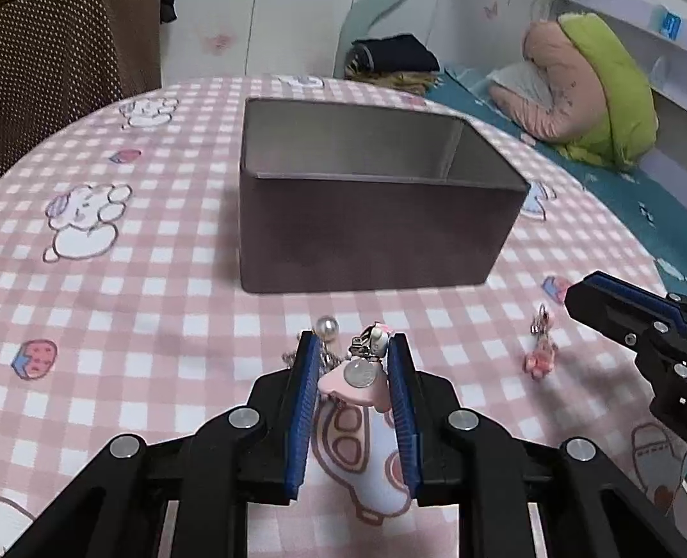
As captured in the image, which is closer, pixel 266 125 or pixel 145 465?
pixel 145 465

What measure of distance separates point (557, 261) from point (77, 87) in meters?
0.807

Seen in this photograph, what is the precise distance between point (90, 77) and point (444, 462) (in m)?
0.817

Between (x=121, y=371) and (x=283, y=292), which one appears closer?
(x=121, y=371)

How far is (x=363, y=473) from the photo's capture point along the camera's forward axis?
0.449 feet

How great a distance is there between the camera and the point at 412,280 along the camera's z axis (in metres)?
0.209

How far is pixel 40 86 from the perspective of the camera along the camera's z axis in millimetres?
527

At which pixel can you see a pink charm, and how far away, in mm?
(356,381), 119 mm

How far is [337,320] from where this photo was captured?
19.0 cm

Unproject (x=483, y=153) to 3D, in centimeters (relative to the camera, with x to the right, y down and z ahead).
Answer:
(8.5, -7.6, 22.0)

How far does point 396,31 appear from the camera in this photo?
1428mm

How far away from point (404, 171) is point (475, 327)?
124 mm

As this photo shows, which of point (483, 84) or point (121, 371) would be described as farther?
point (483, 84)

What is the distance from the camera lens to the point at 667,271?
0.818m

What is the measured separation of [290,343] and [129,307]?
0.081 m

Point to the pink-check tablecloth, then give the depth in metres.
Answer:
(129,346), 0.157 metres

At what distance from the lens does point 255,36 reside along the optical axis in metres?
1.279

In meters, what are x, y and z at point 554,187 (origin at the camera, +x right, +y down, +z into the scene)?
(0.211, -0.088, 0.345)

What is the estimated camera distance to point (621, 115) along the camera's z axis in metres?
1.081
